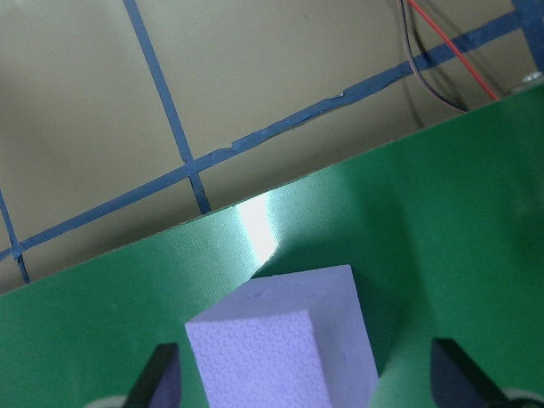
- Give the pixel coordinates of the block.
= <284, 352>
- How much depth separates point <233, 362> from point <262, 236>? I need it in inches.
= 2.2
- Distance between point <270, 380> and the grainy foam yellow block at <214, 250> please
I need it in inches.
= Not visible
